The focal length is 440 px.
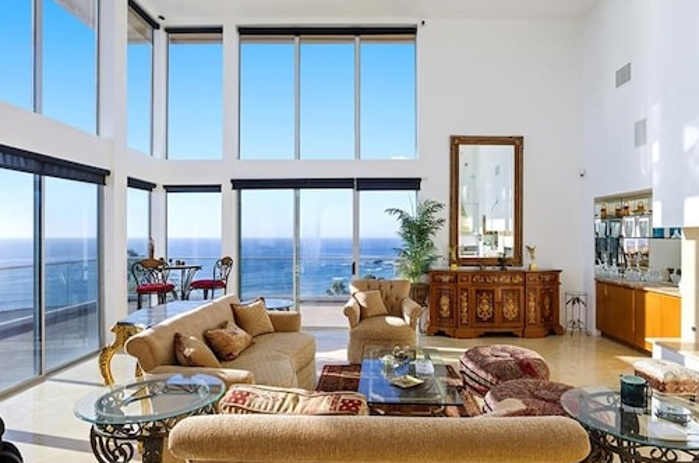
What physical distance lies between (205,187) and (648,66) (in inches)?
269

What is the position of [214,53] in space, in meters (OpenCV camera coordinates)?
(-2.36, -3.12, 7.98)

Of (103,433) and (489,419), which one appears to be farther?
(103,433)

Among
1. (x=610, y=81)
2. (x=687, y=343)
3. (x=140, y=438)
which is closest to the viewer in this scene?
(x=140, y=438)

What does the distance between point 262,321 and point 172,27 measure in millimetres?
5951

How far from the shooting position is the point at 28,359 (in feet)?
15.8

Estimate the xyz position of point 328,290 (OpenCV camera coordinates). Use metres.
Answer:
(-0.36, 1.07, 7.87)

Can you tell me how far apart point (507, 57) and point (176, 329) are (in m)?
6.67

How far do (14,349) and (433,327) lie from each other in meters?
5.25

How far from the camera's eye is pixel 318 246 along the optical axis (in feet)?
25.4

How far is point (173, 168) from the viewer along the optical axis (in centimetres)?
780

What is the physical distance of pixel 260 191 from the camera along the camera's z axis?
7.79 meters

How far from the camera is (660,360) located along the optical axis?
4.20 m

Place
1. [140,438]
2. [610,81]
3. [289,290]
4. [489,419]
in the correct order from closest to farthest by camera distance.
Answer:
1. [489,419]
2. [140,438]
3. [610,81]
4. [289,290]

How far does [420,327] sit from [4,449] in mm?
5368

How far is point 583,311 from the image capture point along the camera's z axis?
276 inches

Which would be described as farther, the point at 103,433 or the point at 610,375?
the point at 610,375

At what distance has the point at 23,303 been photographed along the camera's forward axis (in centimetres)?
485

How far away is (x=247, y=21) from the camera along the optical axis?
25.2ft

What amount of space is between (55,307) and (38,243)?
0.78m

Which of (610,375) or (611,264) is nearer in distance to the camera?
(610,375)

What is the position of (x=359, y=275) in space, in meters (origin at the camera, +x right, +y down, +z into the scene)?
(0.18, 0.77, 7.62)

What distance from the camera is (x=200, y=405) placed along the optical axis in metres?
2.28
